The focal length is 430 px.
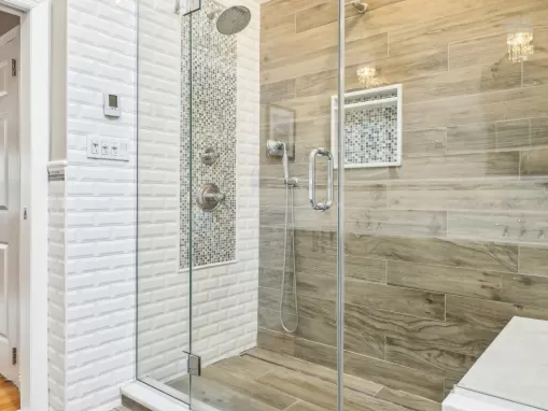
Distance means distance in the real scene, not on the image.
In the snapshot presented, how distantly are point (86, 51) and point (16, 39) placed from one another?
2.26 ft

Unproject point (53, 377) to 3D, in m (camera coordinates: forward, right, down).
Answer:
(2.01, -1.04, 0.81)

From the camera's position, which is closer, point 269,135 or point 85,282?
point 85,282

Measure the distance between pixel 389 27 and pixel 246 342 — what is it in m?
1.91

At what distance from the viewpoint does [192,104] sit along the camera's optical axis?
7.38ft

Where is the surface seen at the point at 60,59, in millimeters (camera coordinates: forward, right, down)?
(1983, -991, -678)

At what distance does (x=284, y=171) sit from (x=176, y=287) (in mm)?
851

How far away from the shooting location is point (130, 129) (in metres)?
2.21

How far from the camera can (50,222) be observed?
6.66ft

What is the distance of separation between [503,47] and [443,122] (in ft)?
1.38

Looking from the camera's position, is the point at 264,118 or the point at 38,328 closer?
the point at 38,328

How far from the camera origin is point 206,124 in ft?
7.57

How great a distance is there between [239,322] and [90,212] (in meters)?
1.00

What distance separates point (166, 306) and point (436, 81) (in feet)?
6.02

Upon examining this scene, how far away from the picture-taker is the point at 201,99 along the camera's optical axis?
89.7 inches

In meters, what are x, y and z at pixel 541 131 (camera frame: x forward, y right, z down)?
(1.95, 1.20, -0.33)

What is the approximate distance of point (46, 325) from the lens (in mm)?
2040

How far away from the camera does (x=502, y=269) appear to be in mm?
2072

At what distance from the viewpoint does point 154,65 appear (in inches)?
88.5

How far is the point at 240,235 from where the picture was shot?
7.97 ft
